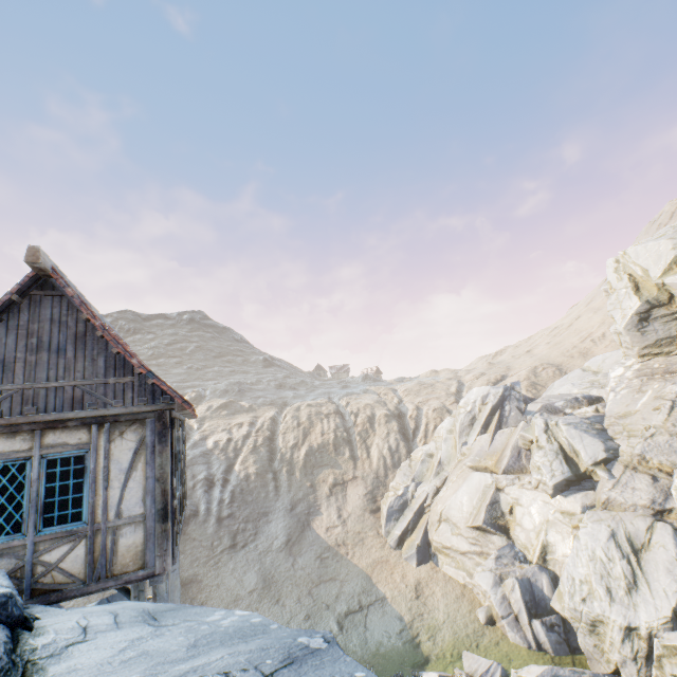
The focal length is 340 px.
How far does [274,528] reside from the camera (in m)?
27.9

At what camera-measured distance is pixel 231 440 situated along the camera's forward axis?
41.6 m

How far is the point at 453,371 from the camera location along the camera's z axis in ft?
230

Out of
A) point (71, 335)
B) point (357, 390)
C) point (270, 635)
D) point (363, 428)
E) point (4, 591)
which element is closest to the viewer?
point (270, 635)

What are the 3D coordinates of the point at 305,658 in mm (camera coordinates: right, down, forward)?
(-335, 3216, 3402)

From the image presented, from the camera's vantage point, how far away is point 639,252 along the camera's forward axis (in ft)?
79.7

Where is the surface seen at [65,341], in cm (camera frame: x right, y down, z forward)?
(-528, 5, 654)

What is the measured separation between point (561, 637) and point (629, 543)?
5355mm

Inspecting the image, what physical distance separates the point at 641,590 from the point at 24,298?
22.9 metres

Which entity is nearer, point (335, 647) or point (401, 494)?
point (335, 647)

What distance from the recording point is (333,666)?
3.26 metres

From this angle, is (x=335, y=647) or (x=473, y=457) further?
(x=473, y=457)

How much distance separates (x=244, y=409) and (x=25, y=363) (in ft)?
161

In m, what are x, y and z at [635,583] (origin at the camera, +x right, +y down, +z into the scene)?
(12.58, 10.38, 14.35)

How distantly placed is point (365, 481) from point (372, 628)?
48.5ft

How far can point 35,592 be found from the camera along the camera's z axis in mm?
5688

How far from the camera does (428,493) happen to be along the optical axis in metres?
27.9

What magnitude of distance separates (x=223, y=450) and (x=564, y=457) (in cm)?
3309

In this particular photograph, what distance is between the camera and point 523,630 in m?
16.2

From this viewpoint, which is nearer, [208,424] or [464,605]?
[464,605]

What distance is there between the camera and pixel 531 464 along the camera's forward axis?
23.1m

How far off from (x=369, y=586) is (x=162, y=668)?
22.2 meters

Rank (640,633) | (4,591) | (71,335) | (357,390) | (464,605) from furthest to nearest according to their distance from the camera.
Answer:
(357,390), (464,605), (640,633), (71,335), (4,591)
